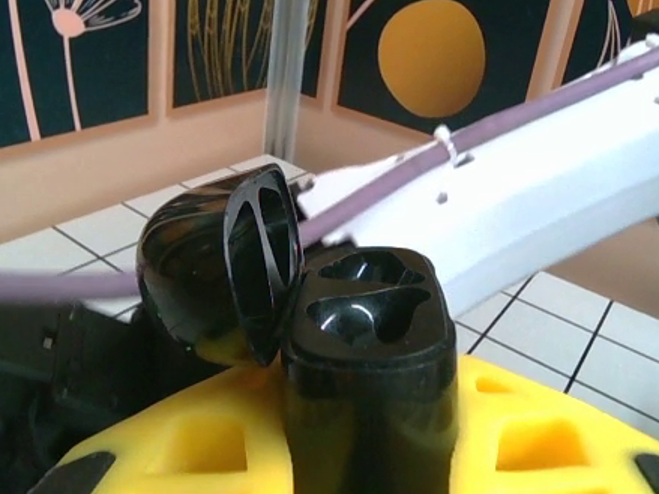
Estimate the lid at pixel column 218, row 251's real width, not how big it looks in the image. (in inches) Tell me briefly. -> Probably around 1.0 in.
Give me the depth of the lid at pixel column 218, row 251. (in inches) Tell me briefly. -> Somewhere near 3.0 in.
